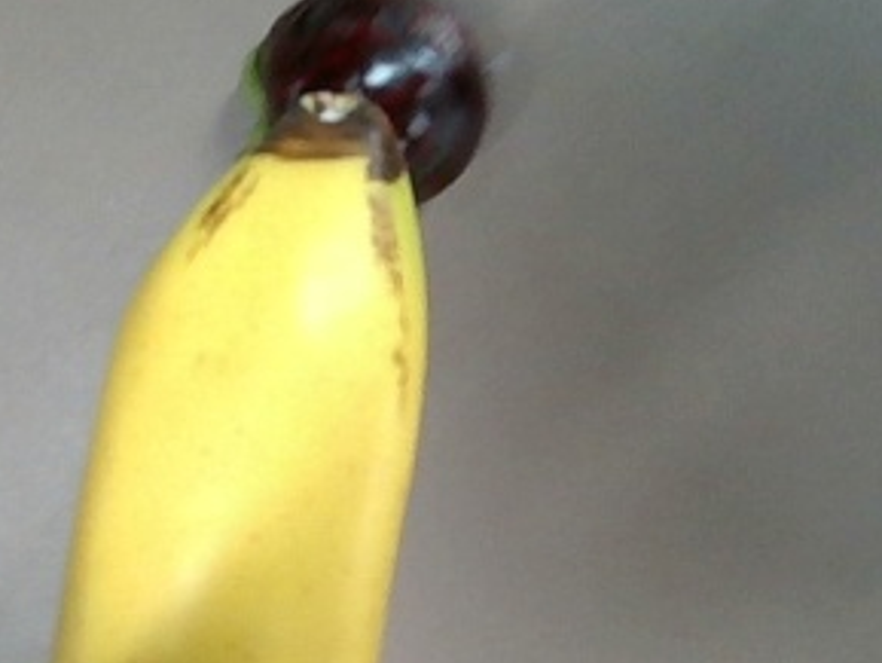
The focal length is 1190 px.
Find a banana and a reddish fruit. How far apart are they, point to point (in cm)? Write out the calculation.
Banana: at (236, 542), depth ≈ 12.1 cm
Reddish fruit: at (376, 38), depth ≈ 29.0 cm
Offset across the image ≈ 11.2 cm
Depth offset = 29.0 - 12.1 = 16.9 cm
Total distance = √(offset across the image² + depth offset²) = √(11.2² + 16.9²) = 20.3 cm
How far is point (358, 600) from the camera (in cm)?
12.6
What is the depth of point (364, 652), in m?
0.129
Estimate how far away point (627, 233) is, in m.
0.340
